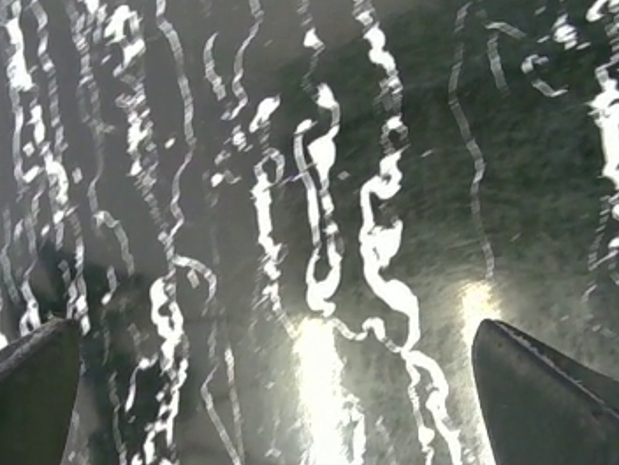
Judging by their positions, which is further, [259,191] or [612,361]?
[259,191]

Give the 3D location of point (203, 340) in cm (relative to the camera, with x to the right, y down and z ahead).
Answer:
(-6.7, 6.8, 43.1)

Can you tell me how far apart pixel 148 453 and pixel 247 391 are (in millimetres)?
107

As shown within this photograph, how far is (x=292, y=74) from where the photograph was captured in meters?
0.387

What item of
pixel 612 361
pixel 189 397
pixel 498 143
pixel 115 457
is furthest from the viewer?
pixel 115 457

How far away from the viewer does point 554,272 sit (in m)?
0.304

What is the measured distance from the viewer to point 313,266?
380 mm

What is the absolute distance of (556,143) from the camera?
0.303m

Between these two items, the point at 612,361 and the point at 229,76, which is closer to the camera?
the point at 612,361

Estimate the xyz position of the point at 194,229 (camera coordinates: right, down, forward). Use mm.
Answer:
(-73, -2, 435)

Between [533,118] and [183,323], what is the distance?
24.9 cm

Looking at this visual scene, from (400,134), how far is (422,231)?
0.050m

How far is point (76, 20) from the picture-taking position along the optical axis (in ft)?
1.653

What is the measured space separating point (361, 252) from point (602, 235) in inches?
4.68

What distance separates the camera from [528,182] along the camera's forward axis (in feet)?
1.017

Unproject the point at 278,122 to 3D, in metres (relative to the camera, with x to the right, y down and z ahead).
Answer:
(-0.018, -0.062, 0.394)

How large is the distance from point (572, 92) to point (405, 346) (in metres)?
0.142

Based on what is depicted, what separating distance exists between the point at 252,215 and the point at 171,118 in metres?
0.094

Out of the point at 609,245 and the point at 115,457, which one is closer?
the point at 609,245

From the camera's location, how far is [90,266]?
1.636 feet

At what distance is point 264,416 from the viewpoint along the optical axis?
402mm

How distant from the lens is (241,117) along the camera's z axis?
410 millimetres

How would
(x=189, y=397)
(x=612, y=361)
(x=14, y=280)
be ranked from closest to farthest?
1. (x=612, y=361)
2. (x=189, y=397)
3. (x=14, y=280)
